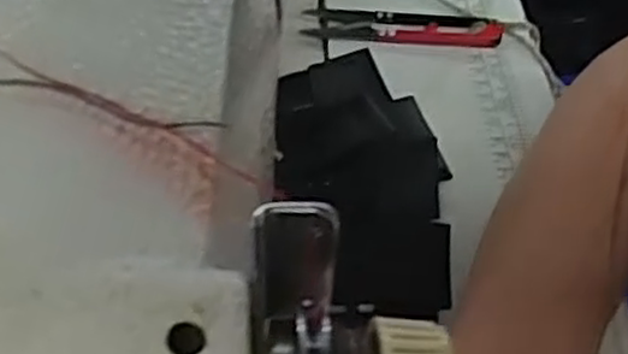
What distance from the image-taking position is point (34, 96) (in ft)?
0.355

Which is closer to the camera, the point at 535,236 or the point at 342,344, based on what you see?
the point at 342,344

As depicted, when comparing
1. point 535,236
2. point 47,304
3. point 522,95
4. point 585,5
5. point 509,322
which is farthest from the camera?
point 585,5

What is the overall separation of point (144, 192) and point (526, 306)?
8.99 inches

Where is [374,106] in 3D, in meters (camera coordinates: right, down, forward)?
(0.028, -0.032, 0.401)

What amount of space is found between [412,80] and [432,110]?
0.024 m

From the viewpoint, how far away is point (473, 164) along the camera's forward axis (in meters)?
0.410

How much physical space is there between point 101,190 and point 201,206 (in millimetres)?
12

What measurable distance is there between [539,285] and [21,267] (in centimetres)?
25.0

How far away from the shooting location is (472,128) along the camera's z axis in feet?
1.403

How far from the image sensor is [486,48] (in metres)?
0.471

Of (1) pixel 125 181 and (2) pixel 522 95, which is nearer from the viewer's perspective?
(1) pixel 125 181

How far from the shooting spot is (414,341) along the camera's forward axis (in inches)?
4.03

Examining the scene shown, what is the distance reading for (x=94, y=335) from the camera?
0.089 meters

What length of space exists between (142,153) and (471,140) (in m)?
0.329

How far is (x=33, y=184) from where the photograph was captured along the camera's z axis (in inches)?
3.97

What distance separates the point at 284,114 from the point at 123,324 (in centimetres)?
30.4

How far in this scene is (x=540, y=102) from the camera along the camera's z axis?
44.4 centimetres

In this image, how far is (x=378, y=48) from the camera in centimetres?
45.8

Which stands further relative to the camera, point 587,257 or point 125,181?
point 587,257

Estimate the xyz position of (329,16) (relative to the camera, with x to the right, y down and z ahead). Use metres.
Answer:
(0.008, -0.087, 0.474)

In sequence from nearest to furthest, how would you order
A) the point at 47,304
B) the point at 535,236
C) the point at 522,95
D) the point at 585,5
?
1. the point at 47,304
2. the point at 535,236
3. the point at 522,95
4. the point at 585,5

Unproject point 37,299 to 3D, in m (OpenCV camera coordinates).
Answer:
(-0.028, 0.012, 0.091)
